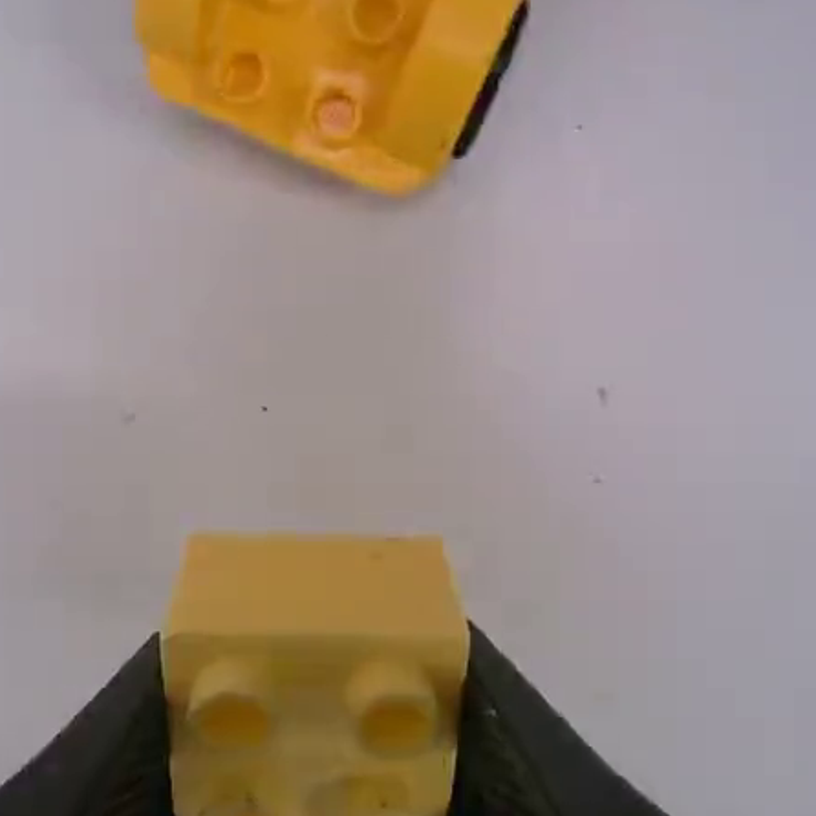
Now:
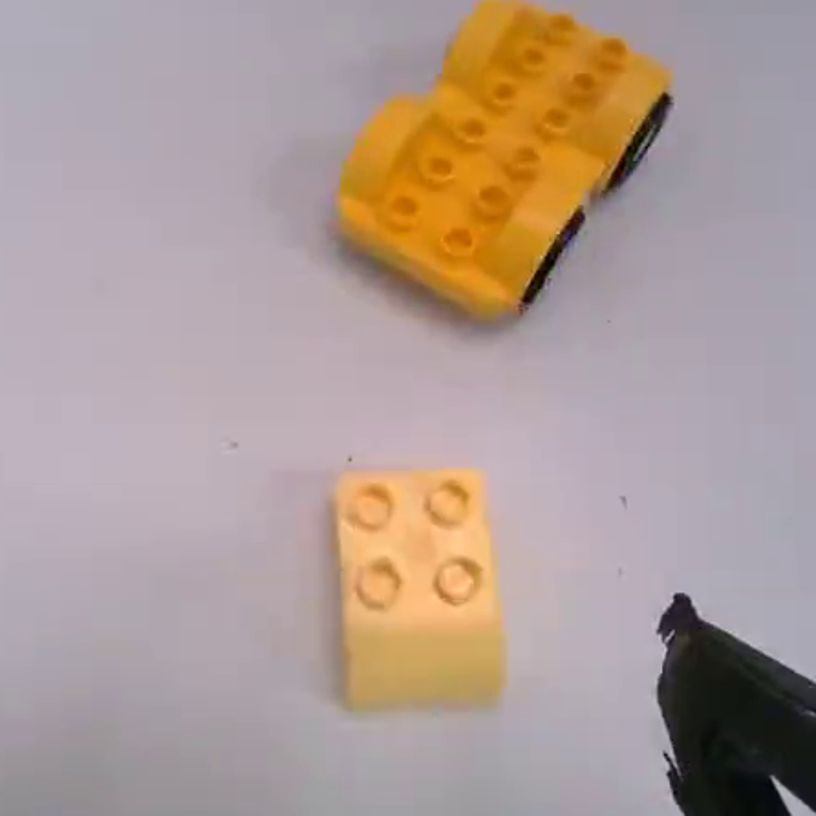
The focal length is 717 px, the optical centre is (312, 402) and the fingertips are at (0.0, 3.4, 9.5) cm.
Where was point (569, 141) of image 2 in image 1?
out of view
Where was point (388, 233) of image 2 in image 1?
[229, 113]
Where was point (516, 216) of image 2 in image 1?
[423, 42]
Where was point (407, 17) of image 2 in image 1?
out of view
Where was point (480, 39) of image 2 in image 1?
out of view
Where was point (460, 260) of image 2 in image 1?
[344, 143]
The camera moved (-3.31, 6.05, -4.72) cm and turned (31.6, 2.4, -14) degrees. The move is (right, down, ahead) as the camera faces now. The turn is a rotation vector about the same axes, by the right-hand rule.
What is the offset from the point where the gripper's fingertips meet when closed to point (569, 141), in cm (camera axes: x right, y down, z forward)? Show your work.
Match in image 1: out of view, so can't triangulate
Estimated depth: about 18.8 cm
Right of the camera = (x - centre x) * depth / focal length = (569 - 312) * 18.8 / 717 = 6.7 cm
Down from the camera = (y - centre y) * depth / focal length = (141 - 402) * 18.8 / 717 = -6.8 cm
Offset = (right, down, depth) - fingertips = (6.7, -6.8, 18.8) - (0.0, 3.4, 9.5) = (6.7, -10.2, 9.3) cm
Between the fingers? no
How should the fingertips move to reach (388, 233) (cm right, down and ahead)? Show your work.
Match in image 1: (229, 113)
Lens distortion: small
Corrected for the turn = (229, 113) rotated by (-31.6, -2.4, 14) degrees = (225, 505)
Parallax in y = 505 - 233 = 272 px
Pixels from centre = 505 - 402 = 103 px
Depth = (focal length * move down - pixels from centre * move ahead) / parallax = (717 * 6.05 - 103 * (-4.72)) / 272 = (4337.85 - (-486.16)) / 272 = 4824.01 / 272 = 17.7 cm
Right of the camera = (x - centre x) * depth / focal length = (388 - 312) * 17.7 / 717 = 1.9 cm
Down from the camera = (y - centre y) * depth / focal length = (233 - 402) * 17.7 / 717 = -4.2 cm
Offset = (right, down, depth) - fingertips = (1.9, -4.2, 17.7) - (0.0, 3.4, 9.5) = (1.9, -7.6, 8.2) cm
Between the fingers? no
